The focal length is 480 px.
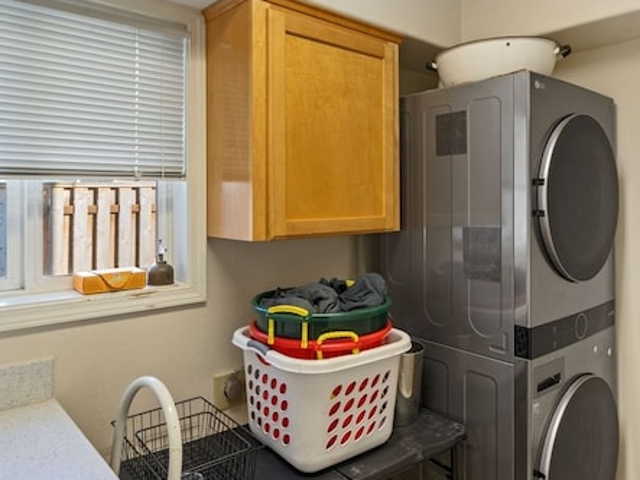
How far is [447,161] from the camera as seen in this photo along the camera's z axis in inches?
66.4

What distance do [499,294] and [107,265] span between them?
1.29m

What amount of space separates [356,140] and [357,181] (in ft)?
0.46

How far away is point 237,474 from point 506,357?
879 millimetres

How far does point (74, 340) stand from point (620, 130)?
6.97 ft

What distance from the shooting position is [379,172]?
1737 millimetres

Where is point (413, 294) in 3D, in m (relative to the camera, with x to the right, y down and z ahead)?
(0.36, 0.21, 1.84)

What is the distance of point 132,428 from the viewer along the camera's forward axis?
1551 millimetres

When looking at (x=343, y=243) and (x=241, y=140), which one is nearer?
(x=241, y=140)

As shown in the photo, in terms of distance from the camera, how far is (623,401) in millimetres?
1924

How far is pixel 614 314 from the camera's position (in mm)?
1880

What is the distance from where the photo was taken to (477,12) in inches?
79.6

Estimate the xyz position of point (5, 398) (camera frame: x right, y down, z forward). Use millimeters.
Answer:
(-836, 422, 1339)

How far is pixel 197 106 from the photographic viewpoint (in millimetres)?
1668

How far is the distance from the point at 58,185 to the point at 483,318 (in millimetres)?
1421

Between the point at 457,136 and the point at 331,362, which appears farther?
the point at 457,136

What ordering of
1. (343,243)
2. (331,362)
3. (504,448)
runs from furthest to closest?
(343,243) > (504,448) > (331,362)

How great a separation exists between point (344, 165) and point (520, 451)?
108cm

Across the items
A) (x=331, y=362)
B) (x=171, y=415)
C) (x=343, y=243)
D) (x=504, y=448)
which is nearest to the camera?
(x=171, y=415)

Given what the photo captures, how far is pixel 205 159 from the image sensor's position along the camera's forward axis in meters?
1.68

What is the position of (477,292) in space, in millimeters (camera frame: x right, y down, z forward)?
(532, 178, 1596)

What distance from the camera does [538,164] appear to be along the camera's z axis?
1.46 m

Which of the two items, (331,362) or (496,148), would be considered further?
(496,148)
